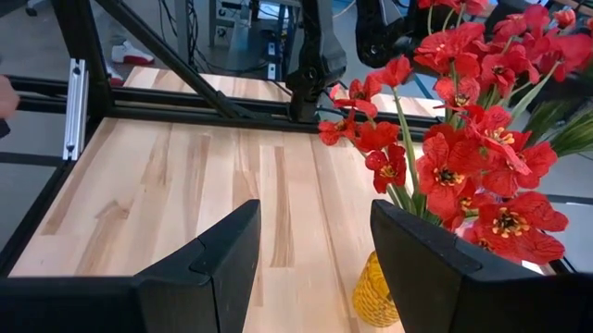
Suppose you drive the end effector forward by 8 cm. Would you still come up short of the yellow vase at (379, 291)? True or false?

True

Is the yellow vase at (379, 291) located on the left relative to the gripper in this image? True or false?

False

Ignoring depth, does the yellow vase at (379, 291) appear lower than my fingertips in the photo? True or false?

True

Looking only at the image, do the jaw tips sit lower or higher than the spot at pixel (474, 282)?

Higher

